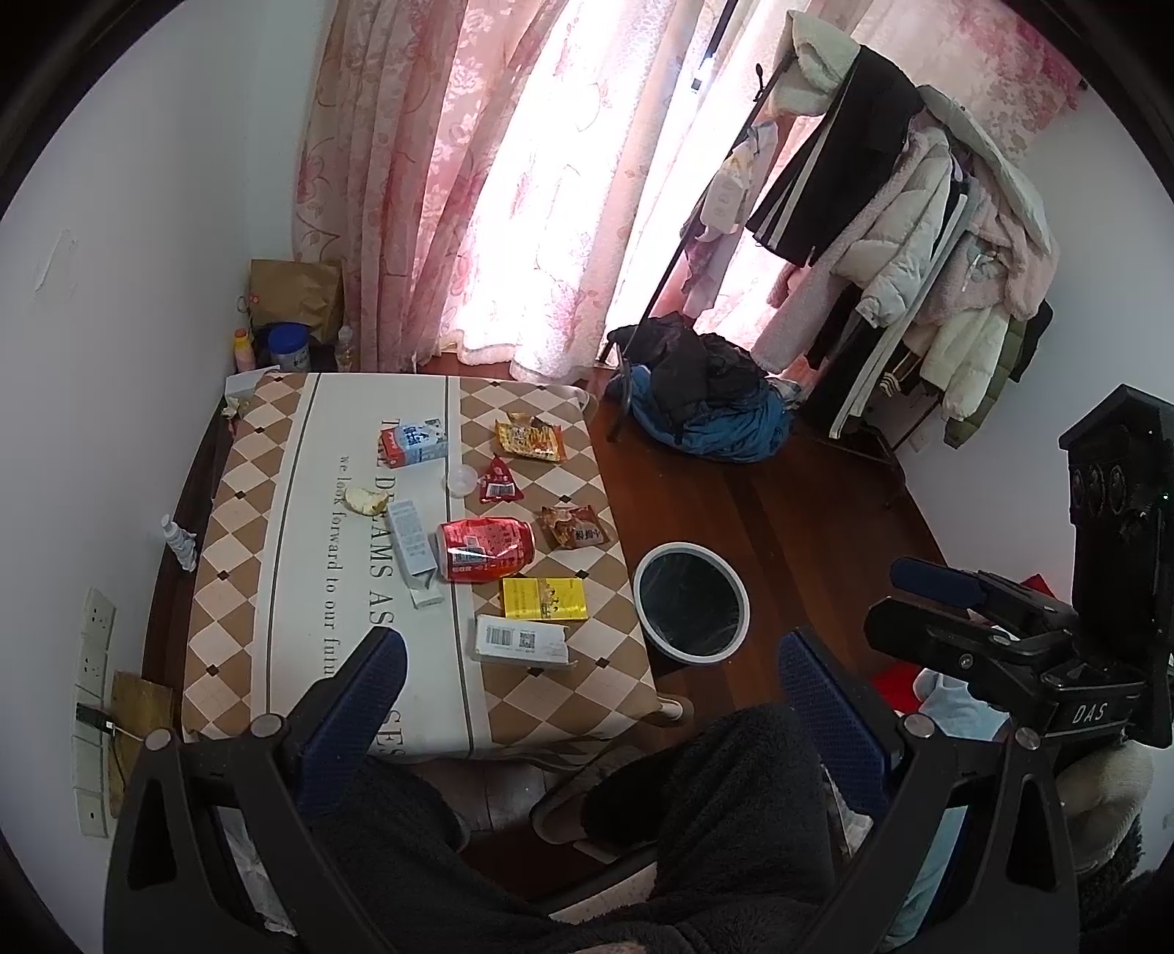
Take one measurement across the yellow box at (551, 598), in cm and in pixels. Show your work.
Actual size ≈ 9.9 cm
Edge pixels: (502, 598), (584, 599)
Size in the image = sqrt((584 - 502)^2 + (599 - 598)^2) = 82 px
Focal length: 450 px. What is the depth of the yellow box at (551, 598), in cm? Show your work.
Depth = focal length * actual size / size in the image = 450 * 9.9 / 82 = 54.3 cm
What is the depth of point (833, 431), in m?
1.29
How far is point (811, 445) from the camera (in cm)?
177.4
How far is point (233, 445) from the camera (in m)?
0.51
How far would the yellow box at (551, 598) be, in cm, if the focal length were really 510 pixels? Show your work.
Depth = focal length * actual size / size in the image = 510 * 9.9 / 82 = 61.6 cm
